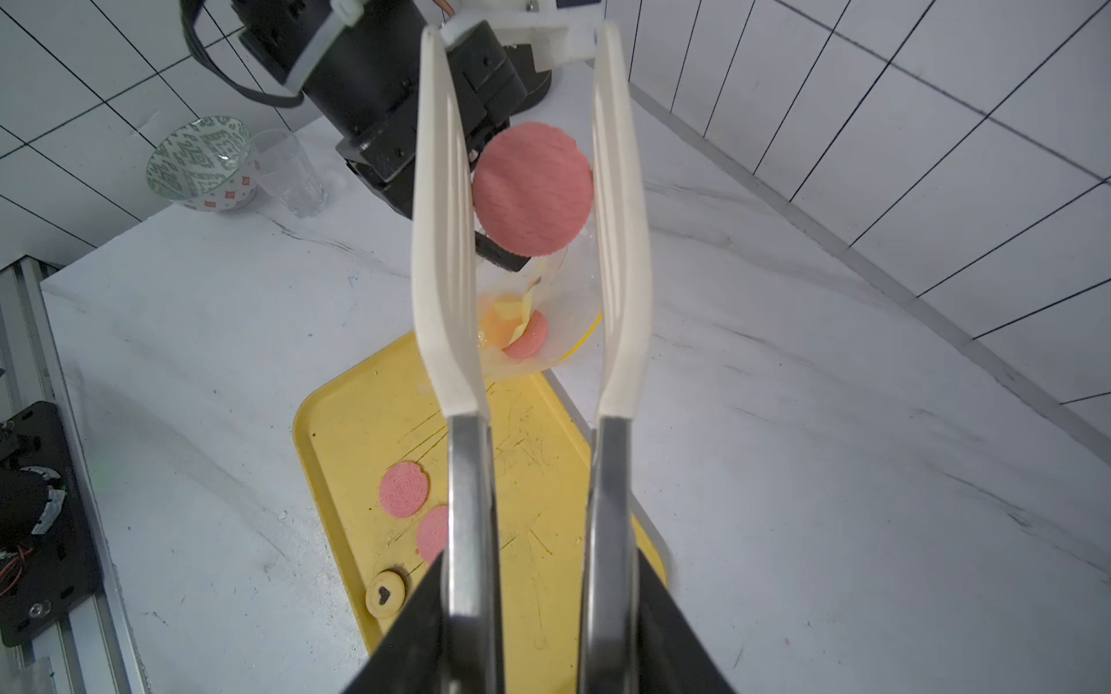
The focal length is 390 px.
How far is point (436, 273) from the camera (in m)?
0.076
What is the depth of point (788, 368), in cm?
36.1
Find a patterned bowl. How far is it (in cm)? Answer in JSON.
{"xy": [198, 172], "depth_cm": 47.2}
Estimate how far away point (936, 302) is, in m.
0.382
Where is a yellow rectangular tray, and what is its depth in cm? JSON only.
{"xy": [368, 423], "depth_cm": 36.5}
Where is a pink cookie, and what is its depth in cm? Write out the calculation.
Position in the image: (403, 490)
Opposite edges: (389, 468), (417, 510)
Apparent size = sqrt((417 - 389)^2 + (510 - 468)^2) = 50 px
Actual size: about 4.2 cm
Depth = focal length * actual size / apparent size = 390 * 4.2 / 50 = 32.8 cm
